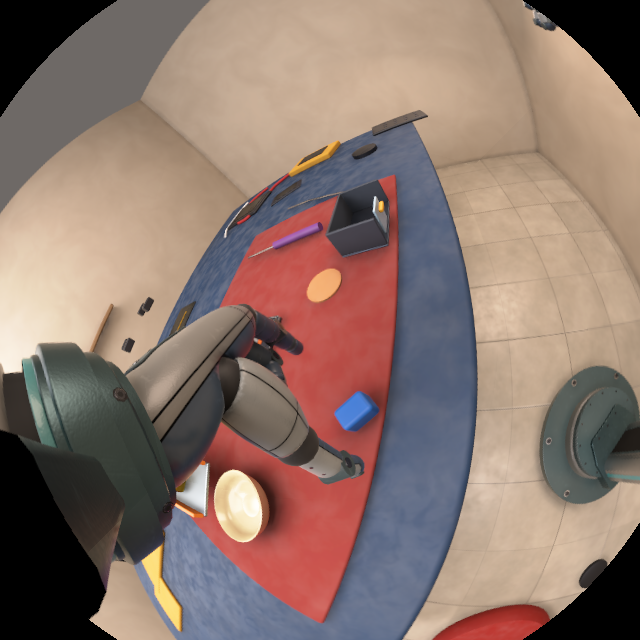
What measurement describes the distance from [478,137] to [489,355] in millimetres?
1833

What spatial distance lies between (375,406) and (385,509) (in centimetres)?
11.8

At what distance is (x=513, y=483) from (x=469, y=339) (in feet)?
2.77

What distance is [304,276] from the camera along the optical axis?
1.453 ft

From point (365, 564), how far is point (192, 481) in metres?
0.28

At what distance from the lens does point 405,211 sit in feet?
1.25

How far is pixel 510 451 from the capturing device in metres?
0.54

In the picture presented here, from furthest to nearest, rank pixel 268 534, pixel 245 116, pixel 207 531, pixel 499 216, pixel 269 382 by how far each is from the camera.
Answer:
1. pixel 245 116
2. pixel 499 216
3. pixel 207 531
4. pixel 268 534
5. pixel 269 382

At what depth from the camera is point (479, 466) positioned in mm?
592

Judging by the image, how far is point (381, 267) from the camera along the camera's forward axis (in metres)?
0.34

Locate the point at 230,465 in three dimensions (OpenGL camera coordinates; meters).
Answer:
(-0.150, -0.244, -0.309)

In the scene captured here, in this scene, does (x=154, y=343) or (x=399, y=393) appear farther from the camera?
(x=154, y=343)

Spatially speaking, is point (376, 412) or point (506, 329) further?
point (506, 329)

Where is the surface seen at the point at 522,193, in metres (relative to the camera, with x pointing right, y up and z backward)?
(1.397, 0.872, -0.953)

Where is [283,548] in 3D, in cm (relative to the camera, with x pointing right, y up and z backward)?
(-4.7, -29.6, -18.7)

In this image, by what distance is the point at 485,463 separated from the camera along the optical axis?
22.99 inches

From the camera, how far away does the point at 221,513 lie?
23.2 cm

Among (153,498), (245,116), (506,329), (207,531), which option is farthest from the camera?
(245,116)

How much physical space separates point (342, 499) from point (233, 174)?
281.5 centimetres

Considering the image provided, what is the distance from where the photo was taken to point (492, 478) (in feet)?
1.75

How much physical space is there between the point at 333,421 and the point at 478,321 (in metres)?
0.96

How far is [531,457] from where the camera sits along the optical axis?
473 mm

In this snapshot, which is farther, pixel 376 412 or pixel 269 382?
pixel 376 412
